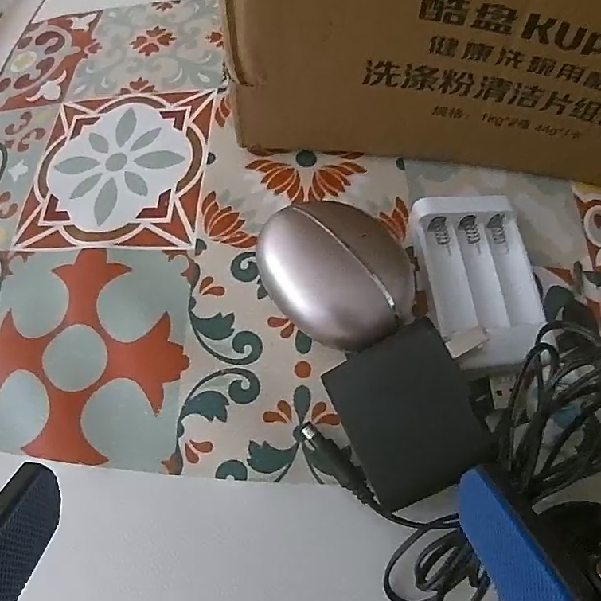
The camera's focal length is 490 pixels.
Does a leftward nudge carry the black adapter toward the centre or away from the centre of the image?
Toward the centre.
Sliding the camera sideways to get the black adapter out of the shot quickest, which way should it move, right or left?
Left.
